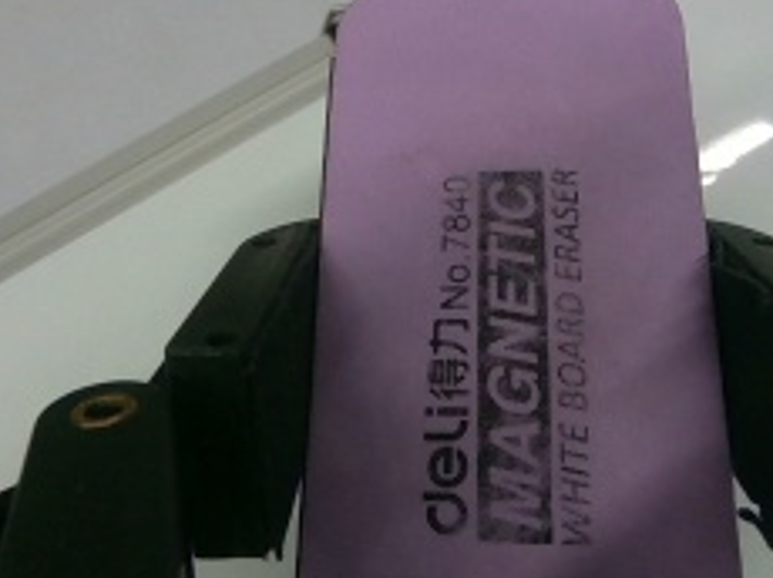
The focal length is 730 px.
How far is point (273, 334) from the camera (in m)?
0.071
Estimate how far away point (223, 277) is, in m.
0.080
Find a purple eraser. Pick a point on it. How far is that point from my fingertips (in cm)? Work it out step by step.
Where the fingertips would meet: pixel (503, 294), depth ≈ 11.2 cm
Purple eraser: pixel (519, 492), depth ≈ 7.4 cm
Ahead = object depth - fingertip depth = 7.4 - 11.2 = -3.8 cm
Right of the fingertips ≈ -0.2 cm
Down from the fingertips ≈ 1.8 cm
Total distance = sqrt(ahead^2 + right^2 + down^2) = sqrt((-3.8)^2 + (-0.2)^2 + 1.8^2) = 4.2 cm
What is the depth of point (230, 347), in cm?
6.6
